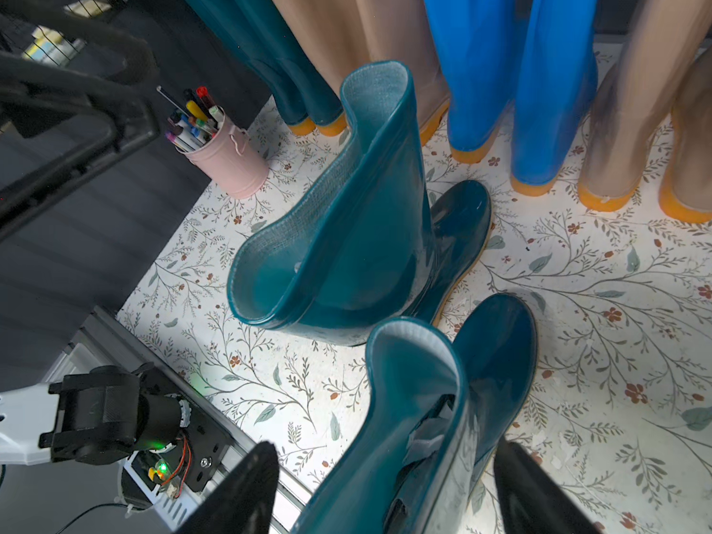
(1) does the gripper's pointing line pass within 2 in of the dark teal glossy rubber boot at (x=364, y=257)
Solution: Yes.
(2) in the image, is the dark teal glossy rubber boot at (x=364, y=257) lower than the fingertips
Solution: No.
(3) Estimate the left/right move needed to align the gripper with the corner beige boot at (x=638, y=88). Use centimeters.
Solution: 18.8 cm right.
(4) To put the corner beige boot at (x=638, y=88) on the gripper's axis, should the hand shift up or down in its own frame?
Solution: Up.
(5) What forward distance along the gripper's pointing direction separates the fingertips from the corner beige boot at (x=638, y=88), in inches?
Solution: Around 8.6 in.
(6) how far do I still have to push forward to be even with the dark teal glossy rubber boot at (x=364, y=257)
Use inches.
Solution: Around 4.5 in.
